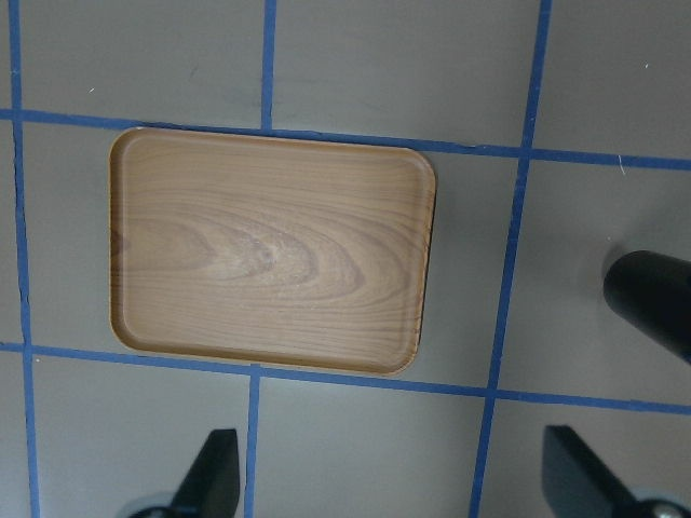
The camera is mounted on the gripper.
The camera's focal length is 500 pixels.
Q1. In the eye-in-hand camera, how far vertically is the tray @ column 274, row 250 from the gripper's approach line? No need to be exact. Reply in plain English.
A1. That's 0.03 m up, gripper frame.

Q2. Do you need to move left to be aligned with the tray? Reply YES or NO.
A2. YES

Q3. how far ahead along the gripper direction is the tray
No need to be exact. Reply in plain English.
A3. 0.33 m or so.

